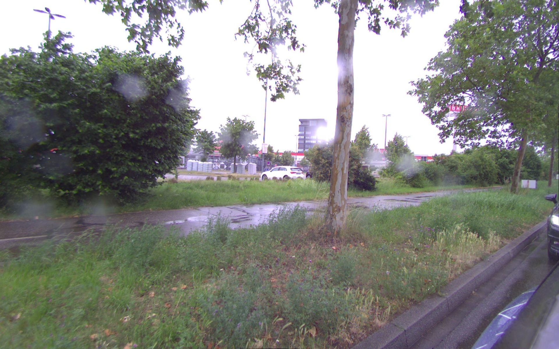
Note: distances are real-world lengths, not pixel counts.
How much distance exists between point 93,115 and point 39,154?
2.30 m

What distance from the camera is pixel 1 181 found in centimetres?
744

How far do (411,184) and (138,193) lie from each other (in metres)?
20.2

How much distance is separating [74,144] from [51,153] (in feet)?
3.90

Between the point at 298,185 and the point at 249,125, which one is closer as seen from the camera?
the point at 298,185

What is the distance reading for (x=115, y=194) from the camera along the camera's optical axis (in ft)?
26.4

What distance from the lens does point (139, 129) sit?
815 cm

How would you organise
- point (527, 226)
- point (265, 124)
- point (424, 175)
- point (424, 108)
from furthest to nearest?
point (265, 124) > point (424, 175) > point (424, 108) > point (527, 226)

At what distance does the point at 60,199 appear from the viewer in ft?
26.5

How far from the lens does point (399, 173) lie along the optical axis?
22896 millimetres

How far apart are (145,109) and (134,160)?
5.05ft

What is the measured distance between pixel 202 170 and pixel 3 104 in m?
33.5

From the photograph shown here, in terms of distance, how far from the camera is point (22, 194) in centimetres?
885

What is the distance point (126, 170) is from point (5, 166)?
2734 millimetres

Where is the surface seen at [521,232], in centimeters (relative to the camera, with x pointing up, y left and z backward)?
(-134, -557, -656)

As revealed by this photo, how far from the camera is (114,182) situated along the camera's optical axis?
8.24m

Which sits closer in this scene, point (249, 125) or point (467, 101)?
point (467, 101)

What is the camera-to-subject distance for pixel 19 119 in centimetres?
737

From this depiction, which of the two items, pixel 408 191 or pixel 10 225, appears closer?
pixel 10 225

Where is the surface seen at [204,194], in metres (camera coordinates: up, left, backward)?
(-1.00, 3.19, -12.92)

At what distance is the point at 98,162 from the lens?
334 inches

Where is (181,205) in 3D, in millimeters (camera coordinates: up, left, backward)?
(-1112, 3203, -9821)

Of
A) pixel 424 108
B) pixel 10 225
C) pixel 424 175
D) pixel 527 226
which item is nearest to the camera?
pixel 10 225
